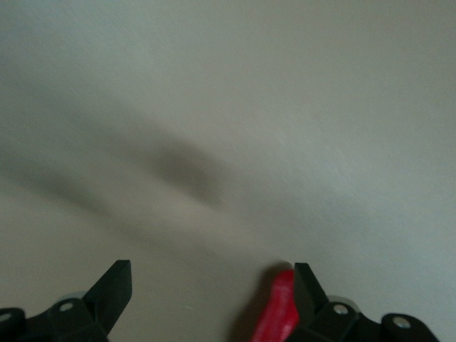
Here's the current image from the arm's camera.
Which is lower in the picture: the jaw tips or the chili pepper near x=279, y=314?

the chili pepper near x=279, y=314

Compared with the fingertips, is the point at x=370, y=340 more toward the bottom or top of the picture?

bottom

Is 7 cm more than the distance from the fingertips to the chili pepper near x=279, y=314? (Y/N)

N

